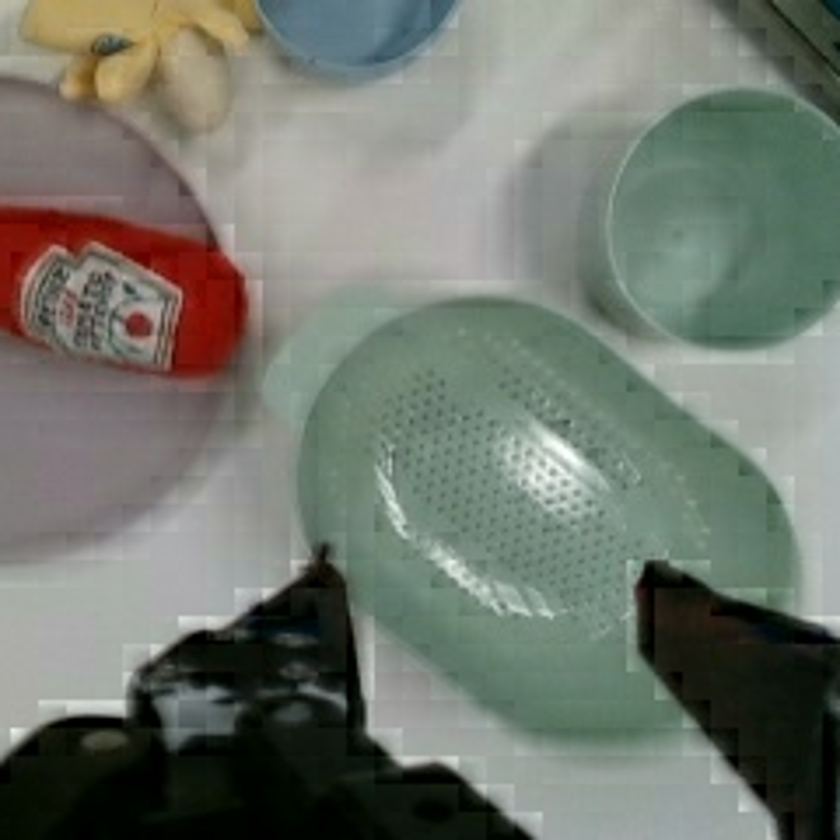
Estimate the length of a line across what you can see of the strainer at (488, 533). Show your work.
Actual span ≈ 17.8 cm
Edges: (406, 638), (625, 361)
Span in the image = √((625 − 406)² + (638 − 361)²) = 353 px
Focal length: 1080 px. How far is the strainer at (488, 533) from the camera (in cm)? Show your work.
Depth = focal length × actual span / span in the image = 1080 × 17.8 / 353 = 54.5 cm
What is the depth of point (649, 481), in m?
0.548
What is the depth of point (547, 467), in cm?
55.3
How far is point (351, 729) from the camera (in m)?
0.109
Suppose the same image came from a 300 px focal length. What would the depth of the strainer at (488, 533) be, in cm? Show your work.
Depth = focal length × actual span / span in the image = 300 × 17.8 / 353 = 15.1 cm
